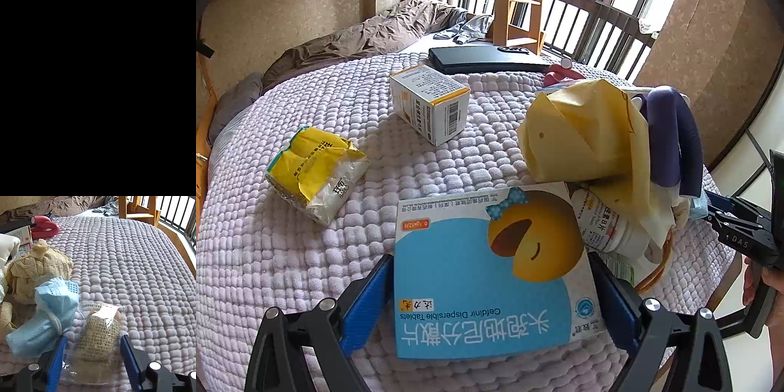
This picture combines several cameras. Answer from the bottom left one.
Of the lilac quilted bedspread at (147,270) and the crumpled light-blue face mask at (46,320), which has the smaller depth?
the crumpled light-blue face mask
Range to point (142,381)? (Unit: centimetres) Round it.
approx. 7 cm
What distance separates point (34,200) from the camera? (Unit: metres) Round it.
approx. 1.79 m
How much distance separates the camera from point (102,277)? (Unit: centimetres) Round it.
approx. 18 cm
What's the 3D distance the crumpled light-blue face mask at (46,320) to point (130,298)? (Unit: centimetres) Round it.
approx. 10 cm
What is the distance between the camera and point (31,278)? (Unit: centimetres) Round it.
approx. 12 cm
